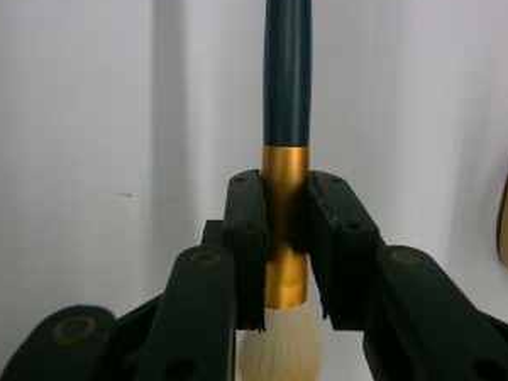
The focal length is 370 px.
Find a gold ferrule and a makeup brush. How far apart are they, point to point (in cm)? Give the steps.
Gold ferrule: pixel (285, 166), depth ≈ 8.6 cm
Makeup brush: pixel (280, 351), depth ≈ 8.4 cm
Gap across the image ≈ 4.2 cm
Depth gap = 8.6 - 8.4 = 0.2 cm
Distance = sqrt(gap across the image^2 + depth gap^2) = sqrt(4.2^2 + 0.2^2) = 4.2 cm
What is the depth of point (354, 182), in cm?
17.8
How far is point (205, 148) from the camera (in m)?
0.157
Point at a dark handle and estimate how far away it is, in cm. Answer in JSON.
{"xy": [287, 36], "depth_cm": 7.9}
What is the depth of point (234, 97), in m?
0.156
